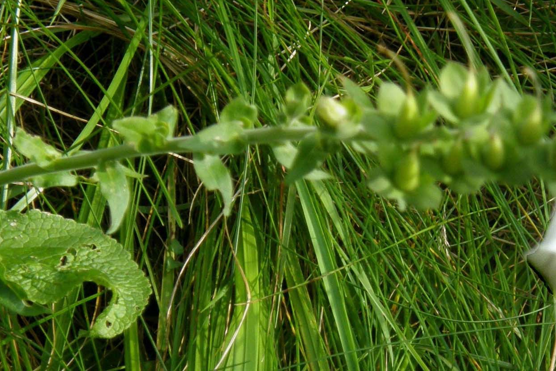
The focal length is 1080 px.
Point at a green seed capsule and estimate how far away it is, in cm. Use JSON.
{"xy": [468, 97], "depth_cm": 26.7}
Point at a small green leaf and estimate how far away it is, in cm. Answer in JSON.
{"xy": [114, 191], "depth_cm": 34.0}
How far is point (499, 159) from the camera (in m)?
0.262
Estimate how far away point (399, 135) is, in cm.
27.1
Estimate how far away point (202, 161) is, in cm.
32.8
